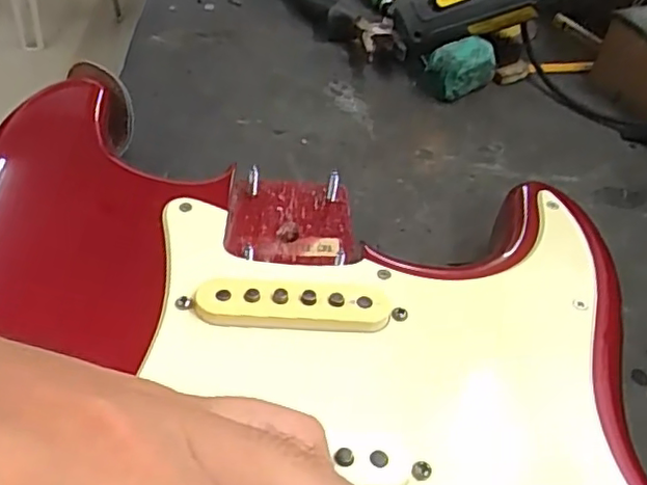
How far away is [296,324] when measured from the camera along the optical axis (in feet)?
0.734

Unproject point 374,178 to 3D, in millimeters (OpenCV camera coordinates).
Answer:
(29, -37, 368)

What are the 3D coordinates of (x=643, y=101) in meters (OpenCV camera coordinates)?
(0.218, -0.096, 0.438)

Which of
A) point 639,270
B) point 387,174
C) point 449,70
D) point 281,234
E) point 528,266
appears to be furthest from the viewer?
point 449,70

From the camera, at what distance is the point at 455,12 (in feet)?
1.399

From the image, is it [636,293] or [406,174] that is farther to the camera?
[406,174]

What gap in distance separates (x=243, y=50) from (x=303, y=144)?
111 mm

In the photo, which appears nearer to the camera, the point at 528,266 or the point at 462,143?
the point at 528,266

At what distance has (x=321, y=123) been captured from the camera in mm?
403

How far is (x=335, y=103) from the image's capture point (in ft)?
1.380

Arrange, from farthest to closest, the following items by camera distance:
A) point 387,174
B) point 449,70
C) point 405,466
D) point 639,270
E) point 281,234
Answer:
1. point 449,70
2. point 387,174
3. point 639,270
4. point 281,234
5. point 405,466

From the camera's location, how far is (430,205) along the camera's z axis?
348mm

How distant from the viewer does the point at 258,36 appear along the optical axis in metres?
0.470

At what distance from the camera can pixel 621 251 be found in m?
0.338

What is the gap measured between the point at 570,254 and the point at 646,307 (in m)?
0.075

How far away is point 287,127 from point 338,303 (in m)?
0.193

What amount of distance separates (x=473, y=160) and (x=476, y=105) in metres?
0.066

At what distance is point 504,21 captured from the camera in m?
0.439

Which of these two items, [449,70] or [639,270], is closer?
[639,270]

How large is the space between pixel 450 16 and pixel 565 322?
259 millimetres

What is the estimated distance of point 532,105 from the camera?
1.429 feet

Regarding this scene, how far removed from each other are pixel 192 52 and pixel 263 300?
0.921 feet

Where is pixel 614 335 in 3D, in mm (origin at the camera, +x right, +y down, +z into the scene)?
(110, 35, 243)
